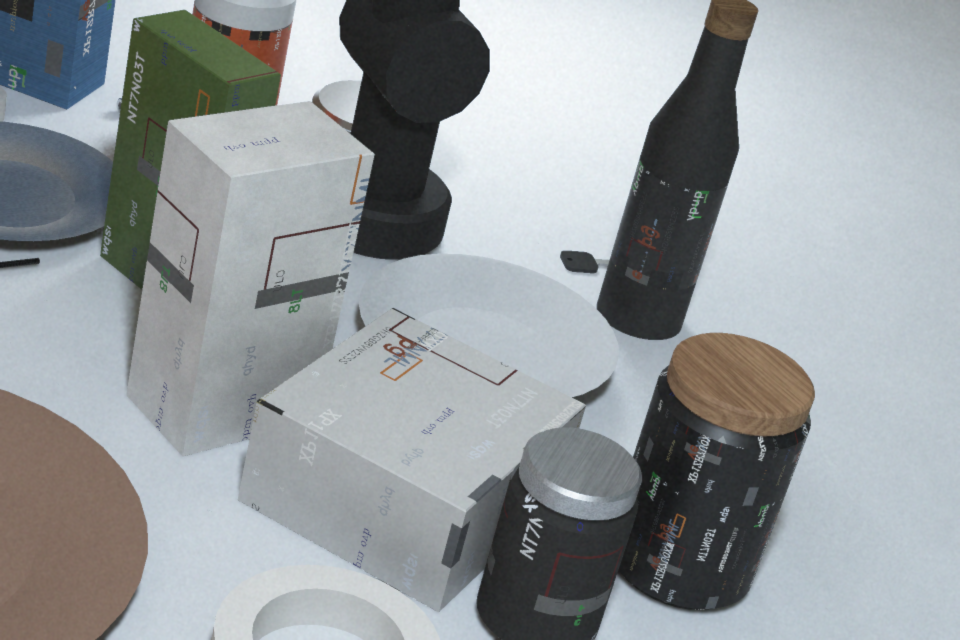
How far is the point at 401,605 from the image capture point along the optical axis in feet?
3.265

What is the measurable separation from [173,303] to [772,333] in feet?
1.534

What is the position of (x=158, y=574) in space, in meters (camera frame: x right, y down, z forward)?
(-0.164, 0.130, 1.012)

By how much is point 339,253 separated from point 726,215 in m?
0.491

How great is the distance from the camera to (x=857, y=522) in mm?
1190

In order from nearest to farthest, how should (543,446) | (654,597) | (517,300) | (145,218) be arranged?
(543,446)
(654,597)
(145,218)
(517,300)

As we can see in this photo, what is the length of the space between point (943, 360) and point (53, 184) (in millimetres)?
622

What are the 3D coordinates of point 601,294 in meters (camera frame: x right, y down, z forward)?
(0.082, -0.017, 1.331)

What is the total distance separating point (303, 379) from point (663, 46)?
2.581 ft

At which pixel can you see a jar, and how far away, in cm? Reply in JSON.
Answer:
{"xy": [715, 468], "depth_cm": 102.7}

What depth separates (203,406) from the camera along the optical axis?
1.087 m

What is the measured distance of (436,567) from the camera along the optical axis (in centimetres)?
102.3

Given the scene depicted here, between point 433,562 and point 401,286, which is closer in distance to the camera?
point 433,562

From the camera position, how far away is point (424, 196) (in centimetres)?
134.5

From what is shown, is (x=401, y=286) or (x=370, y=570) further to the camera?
(x=401, y=286)

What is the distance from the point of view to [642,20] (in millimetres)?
1798

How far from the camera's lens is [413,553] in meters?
1.027

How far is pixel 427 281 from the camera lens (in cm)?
129.2
